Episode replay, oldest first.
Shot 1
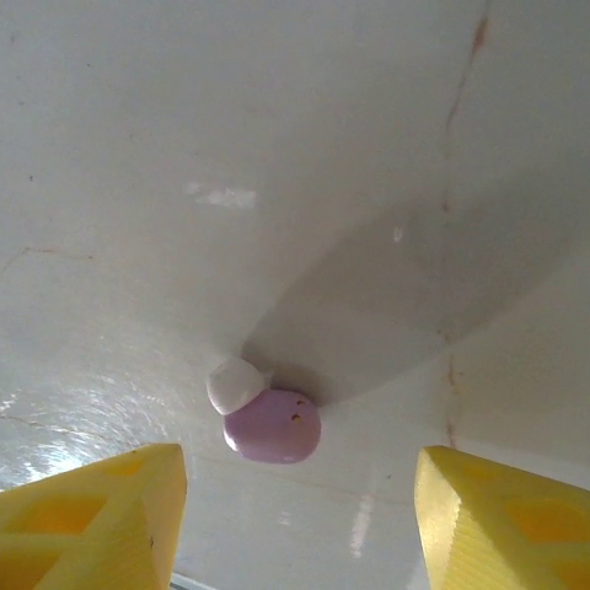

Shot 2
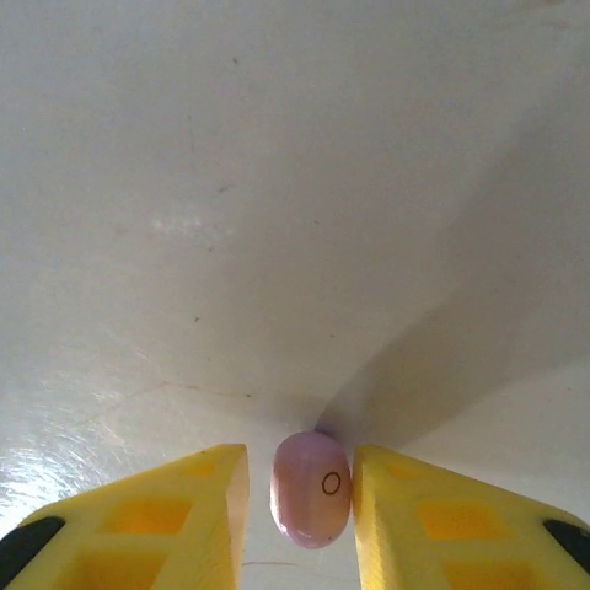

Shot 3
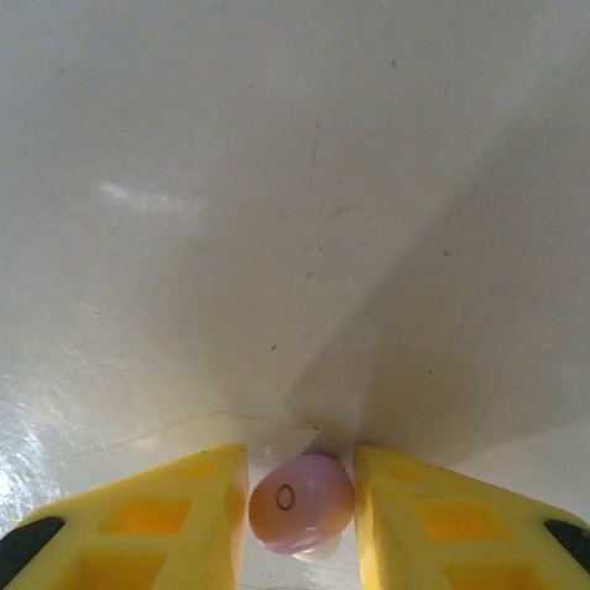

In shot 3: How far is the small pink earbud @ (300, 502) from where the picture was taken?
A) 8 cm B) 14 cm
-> A)
